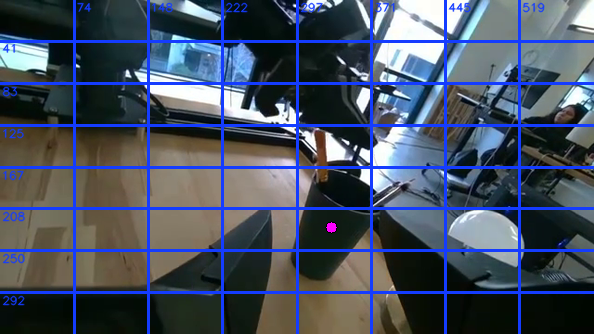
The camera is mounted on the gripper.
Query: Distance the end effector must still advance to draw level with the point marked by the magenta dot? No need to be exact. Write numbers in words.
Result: Sixteen centimetres.
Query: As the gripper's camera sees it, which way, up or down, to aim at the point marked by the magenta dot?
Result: Down.
